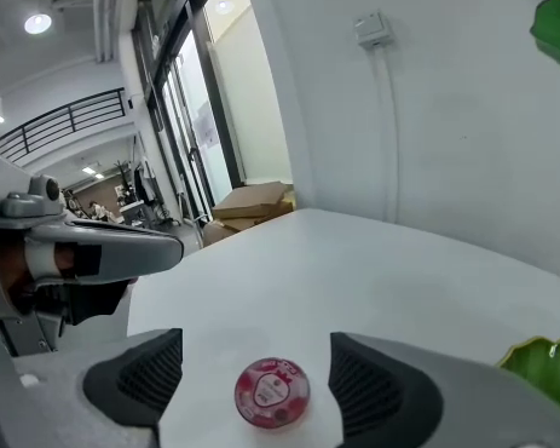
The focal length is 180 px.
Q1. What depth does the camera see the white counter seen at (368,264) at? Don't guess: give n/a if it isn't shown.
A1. Approx. 0.311 m.

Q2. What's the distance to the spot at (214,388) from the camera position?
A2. Approx. 0.142 m.

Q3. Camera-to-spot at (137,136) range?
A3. Approx. 3.165 m.

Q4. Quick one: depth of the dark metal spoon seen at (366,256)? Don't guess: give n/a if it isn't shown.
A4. n/a

